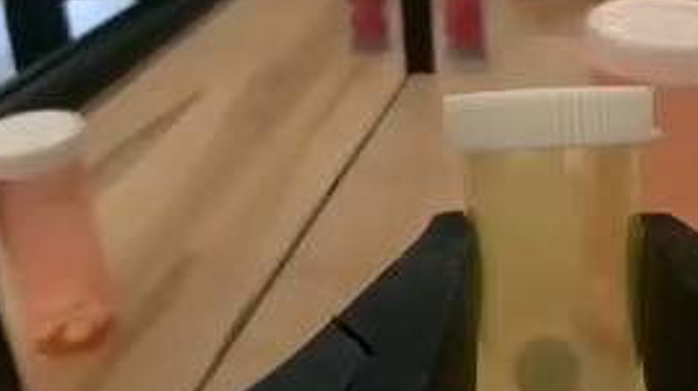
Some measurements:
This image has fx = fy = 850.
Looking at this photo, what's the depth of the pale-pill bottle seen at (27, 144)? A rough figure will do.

8 in

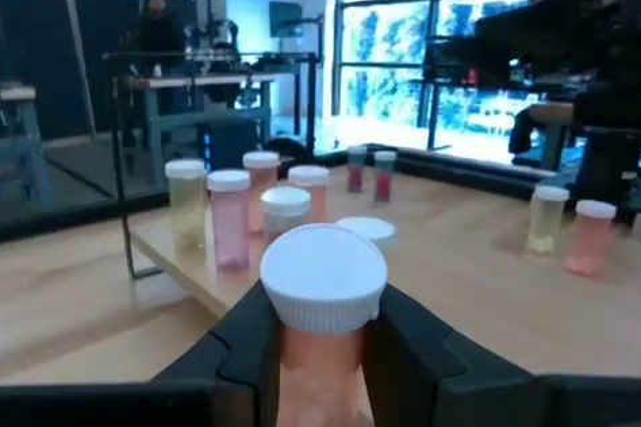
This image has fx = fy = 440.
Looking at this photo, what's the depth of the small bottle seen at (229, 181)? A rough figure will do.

10 in

